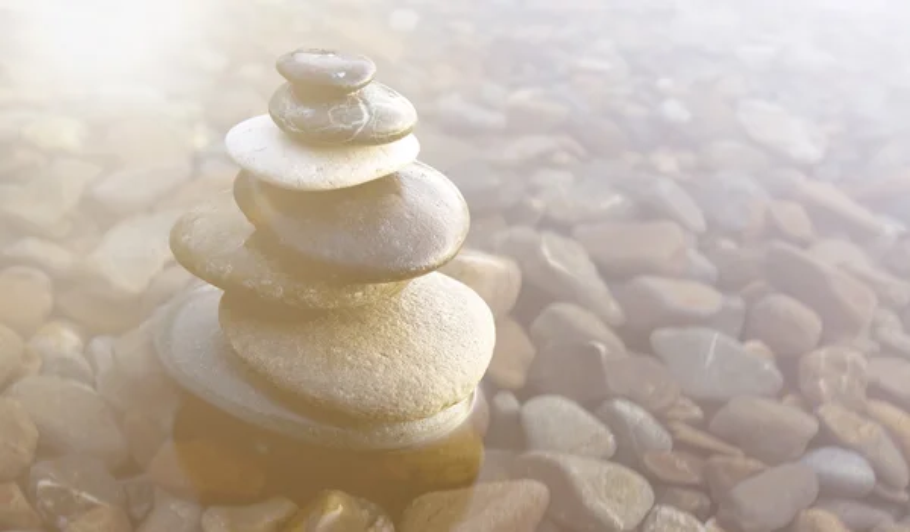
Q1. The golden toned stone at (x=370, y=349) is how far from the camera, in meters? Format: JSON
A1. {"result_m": 0.556}

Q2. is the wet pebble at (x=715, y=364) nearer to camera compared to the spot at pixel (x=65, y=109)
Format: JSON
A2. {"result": true}

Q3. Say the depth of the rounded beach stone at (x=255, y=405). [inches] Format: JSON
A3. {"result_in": 21.9}

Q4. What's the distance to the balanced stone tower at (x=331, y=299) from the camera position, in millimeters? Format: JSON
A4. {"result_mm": 550}

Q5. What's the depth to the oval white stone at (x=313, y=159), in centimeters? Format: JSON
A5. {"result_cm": 52.8}

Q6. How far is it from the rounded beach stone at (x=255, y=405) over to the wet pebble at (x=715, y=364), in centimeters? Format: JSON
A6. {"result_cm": 23.7}

